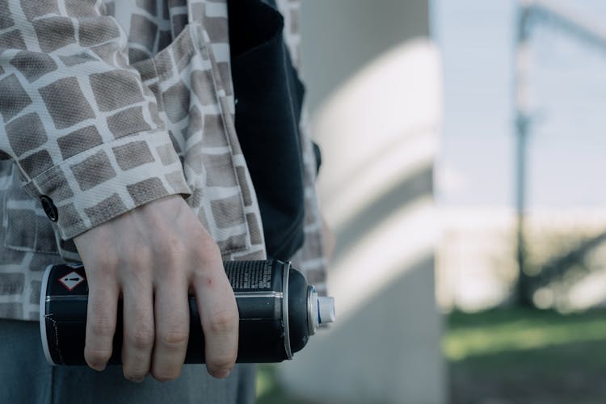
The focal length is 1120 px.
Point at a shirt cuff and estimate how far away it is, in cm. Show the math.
Location: (108, 182)
Opposite edges: (44, 204), (178, 157)
Size in pixels = sqrt((178 - 44)^2 + (204 - 157)^2) = 142 px
True size ≈ 9.2 cm
Depth = focal length * true size / size in pixels = 1120 * 9.2 / 142 = 72.6 cm
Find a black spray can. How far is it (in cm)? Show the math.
Location: (256, 301)
Opposite edges: (40, 318), (334, 311)
Size in pixels = sqrt((334 - 40)^2 + (318 - 311)^2) = 294 px
True size ≈ 19.6 cm
Depth = focal length * true size / size in pixels = 1120 * 19.6 / 294 = 74.7 cm
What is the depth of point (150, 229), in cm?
71.5
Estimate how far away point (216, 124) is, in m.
0.830
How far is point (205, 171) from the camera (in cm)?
82.0
